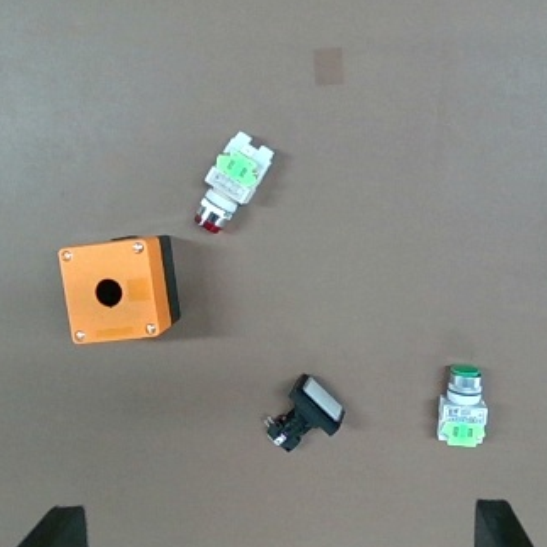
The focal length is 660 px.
1. How far left or right of the fingertips is the green-capped button at <461, 408>? Round it. Spell it out.
Twelve centimetres to the right
2. hmm, the orange box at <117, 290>... left of my hand or right?
Left
3. What's the camera depth reading for the green-capped button at <461, 408>? Round it. Spell it out.
Fifty-five centimetres
4. Aligning with the red button at <232, 176>. Lateral correction? Vertical correction? Round it. Spell it out.
Seven centimetres to the left, ten centimetres up
5. Give the along-axis distance from the fingertip plane to the red button at <232, 176>. Round it. Spell it out.
Thirty-eight centimetres
6. how much further does the gripper need to advance to be level with the orange box
Round it. Spell it out.
Thirty-six centimetres
